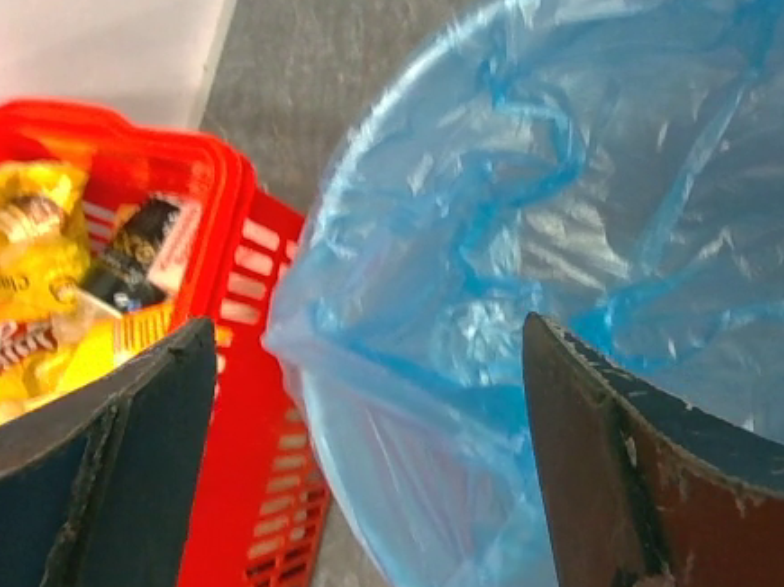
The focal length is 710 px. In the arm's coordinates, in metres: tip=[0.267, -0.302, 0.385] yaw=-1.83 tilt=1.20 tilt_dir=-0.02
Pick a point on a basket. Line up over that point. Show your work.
Basket: at (264, 499)
Spot straight below the gripper: (675, 396)
Error right in the picture ≈ -0.244 m
Error up in the picture ≈ -0.063 m
Picture right, in the arm's axes = (cos(yaw), sin(yaw)) = (cos(-1.83), sin(-1.83)) = (-0.256, -0.967)
Picture up, in the arm's axes = (-sin(yaw), cos(yaw)) = (0.967, -0.256)
Move = error right × picture right + error up × picture up = -0.244 × (-0.256, -0.967) + (-0.063) × (0.967, -0.256) = (0.002, 0.252) m
Goal = tip + move = (0.267, -0.302) + (0.002, 0.252) = (0.269, -0.050) m
Length of the move = √(0.002² + 0.252²) = 0.252 m
Lined up already (within 0.02 m)? 0.252 ≥ 0.02, so no
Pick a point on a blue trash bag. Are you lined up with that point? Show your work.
Blue trash bag: at (667, 148)
Spot straight below the gripper: (675, 396)
Error right in the picture ≈ 0.040 m
Error up in the picture ≈ 0.093 m
Picture right, in the arm's axes = (cos(yaw), sin(yaw)) = (cos(-1.83), sin(-1.83)) = (-0.256, -0.967)
Picture up, in the arm's axes = (-sin(yaw), cos(yaw)) = (0.967, -0.256)
Move = error right × picture right + error up × picture up = 0.040 × (-0.256, -0.967) + 0.093 × (0.967, -0.256) = (0.080, -0.062) m
Goal = tip + move = (0.267, -0.302) + (0.080, -0.062) = (0.347, -0.364) m
Length of the move = √(0.080² + (-0.062)²) = 0.101 m
Lined up (within 0.02 m)? 0.101 ≥ 0.02, so no
